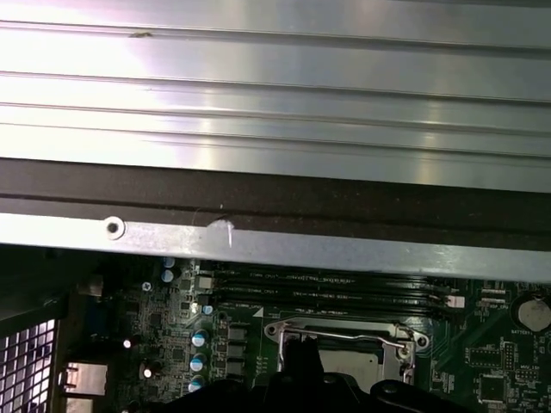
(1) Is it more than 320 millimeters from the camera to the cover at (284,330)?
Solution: no
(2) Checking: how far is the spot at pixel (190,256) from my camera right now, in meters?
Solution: 0.072 meters
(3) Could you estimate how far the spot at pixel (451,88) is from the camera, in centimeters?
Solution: 24.6 centimeters
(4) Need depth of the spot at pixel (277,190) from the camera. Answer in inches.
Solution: 2.8 inches
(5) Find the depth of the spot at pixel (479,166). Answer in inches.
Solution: 9.6 inches
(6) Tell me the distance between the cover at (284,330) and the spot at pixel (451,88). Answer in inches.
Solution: 8.2 inches
